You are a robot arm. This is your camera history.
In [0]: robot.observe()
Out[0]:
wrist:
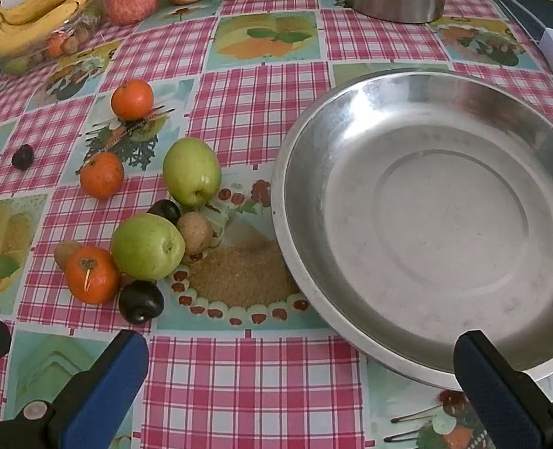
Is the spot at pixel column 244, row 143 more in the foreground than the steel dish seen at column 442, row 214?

nope

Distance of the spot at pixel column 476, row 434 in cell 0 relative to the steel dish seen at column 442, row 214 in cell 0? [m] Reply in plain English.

It comes to 0.141 meters.

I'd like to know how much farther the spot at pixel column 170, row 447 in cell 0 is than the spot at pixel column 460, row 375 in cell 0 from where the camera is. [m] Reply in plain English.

0.073 meters behind.

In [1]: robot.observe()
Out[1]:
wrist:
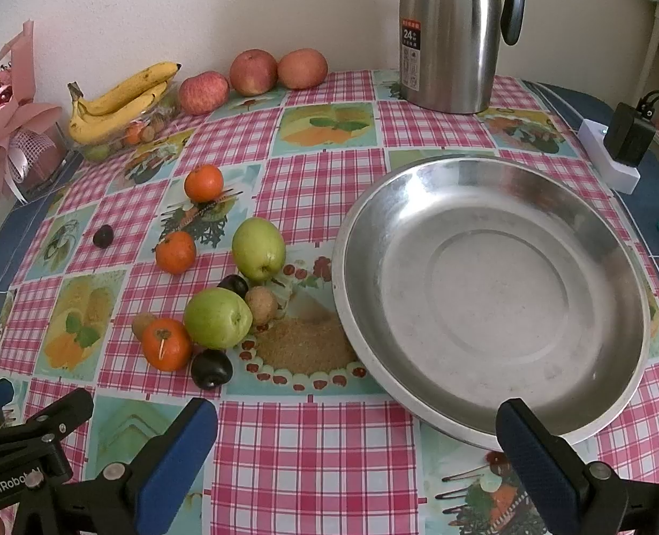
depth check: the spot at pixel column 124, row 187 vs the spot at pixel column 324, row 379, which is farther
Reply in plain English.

The spot at pixel column 124, row 187 is the farther one.

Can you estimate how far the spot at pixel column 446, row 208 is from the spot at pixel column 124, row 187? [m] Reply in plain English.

Close to 0.393 meters.

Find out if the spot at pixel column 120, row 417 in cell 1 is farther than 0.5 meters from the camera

nope

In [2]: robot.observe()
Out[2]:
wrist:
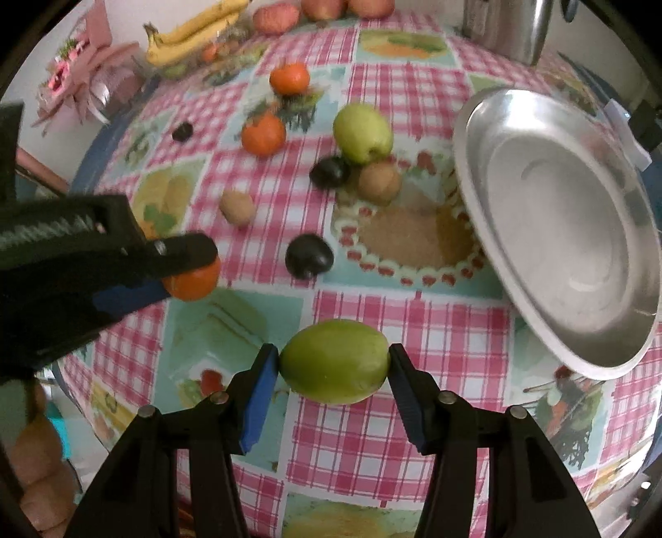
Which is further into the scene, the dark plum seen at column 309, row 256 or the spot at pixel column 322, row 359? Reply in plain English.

The dark plum seen at column 309, row 256 sits farther back.

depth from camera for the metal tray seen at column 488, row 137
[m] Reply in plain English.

It's roughly 0.142 meters from the lens.

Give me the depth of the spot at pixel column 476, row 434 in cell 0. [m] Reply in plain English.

The camera is 0.148 meters from the spot at pixel column 476, row 434 in cell 0.

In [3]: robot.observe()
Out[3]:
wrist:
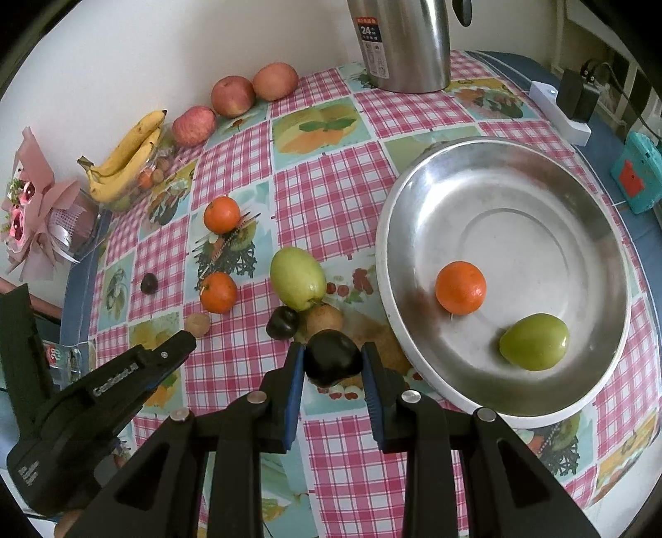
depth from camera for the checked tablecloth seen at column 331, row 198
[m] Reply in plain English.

0.230 meters, roughly.

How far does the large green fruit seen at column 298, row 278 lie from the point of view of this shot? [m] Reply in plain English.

That's 0.175 meters.

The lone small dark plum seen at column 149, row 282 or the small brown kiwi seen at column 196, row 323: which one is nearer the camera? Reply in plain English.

The small brown kiwi.

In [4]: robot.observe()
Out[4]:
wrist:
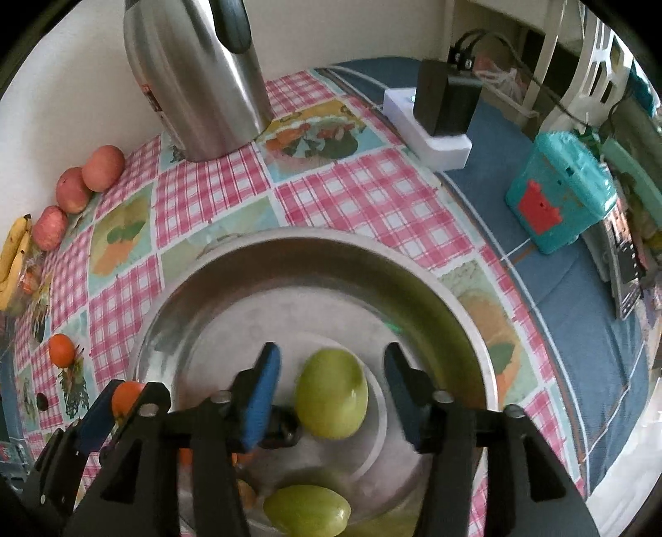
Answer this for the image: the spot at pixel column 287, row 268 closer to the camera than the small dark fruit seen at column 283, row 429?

nope

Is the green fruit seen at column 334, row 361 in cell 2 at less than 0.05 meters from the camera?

nope

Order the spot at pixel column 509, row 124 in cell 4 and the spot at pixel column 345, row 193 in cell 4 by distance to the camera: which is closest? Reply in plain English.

It looks like the spot at pixel column 345, row 193 in cell 4 is nearer.

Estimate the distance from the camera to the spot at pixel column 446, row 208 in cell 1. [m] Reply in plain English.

About 0.262 meters.

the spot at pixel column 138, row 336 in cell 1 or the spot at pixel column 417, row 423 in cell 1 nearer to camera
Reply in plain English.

It's the spot at pixel column 417, row 423 in cell 1.

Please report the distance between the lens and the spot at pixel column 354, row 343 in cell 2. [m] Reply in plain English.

Depth: 0.101 meters.

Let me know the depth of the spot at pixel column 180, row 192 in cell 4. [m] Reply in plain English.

0.220 meters or so.

